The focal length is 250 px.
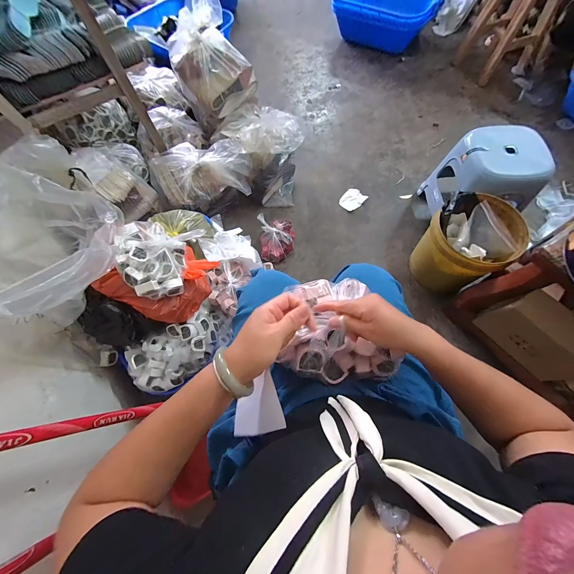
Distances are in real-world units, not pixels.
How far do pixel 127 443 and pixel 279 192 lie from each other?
121.7 cm

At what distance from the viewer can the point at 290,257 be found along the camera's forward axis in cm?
116.9

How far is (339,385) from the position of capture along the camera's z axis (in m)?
0.452

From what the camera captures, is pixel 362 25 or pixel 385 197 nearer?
pixel 385 197

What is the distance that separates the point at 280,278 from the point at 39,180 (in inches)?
23.71

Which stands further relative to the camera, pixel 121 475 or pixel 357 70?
pixel 357 70

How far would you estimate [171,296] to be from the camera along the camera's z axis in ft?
2.310

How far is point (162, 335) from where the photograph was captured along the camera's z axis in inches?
30.80

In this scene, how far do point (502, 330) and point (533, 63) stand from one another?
190.5 cm

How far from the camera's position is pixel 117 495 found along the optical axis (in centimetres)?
27.0

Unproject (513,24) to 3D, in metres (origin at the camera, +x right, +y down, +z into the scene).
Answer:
(1.194, -1.381, 1.341)

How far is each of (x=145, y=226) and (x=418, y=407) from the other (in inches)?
30.81

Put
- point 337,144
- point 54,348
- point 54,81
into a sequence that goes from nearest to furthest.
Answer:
1. point 54,348
2. point 54,81
3. point 337,144

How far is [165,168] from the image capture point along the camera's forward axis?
108.9cm

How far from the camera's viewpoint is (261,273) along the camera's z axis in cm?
61.0

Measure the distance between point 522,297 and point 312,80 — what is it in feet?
5.894

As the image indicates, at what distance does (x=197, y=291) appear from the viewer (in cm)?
75.2

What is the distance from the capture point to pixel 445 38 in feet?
5.650

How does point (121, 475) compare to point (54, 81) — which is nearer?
point (121, 475)

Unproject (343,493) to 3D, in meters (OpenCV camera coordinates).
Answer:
(0.046, 0.168, 0.207)

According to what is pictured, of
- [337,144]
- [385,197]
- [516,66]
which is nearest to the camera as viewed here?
[385,197]

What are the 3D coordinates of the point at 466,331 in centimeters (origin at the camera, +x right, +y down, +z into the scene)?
(67.4, 16.7, 95.6)

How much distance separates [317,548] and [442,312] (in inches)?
40.80
